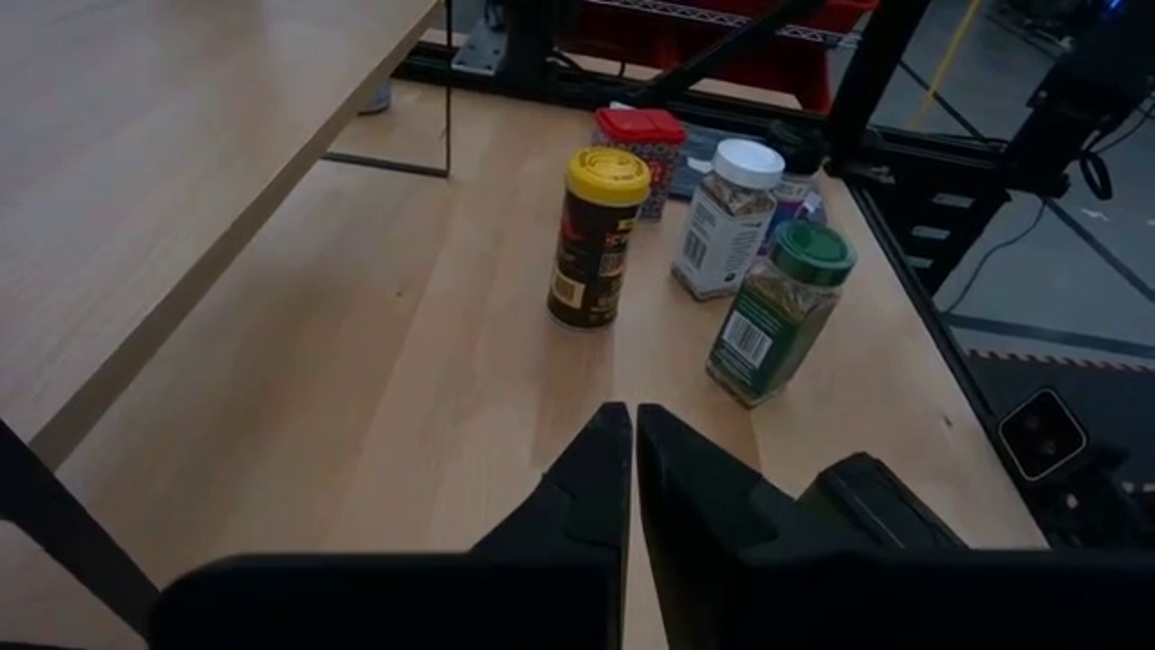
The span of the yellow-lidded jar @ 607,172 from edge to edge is 4cm.
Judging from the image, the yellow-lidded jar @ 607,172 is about 11cm long.
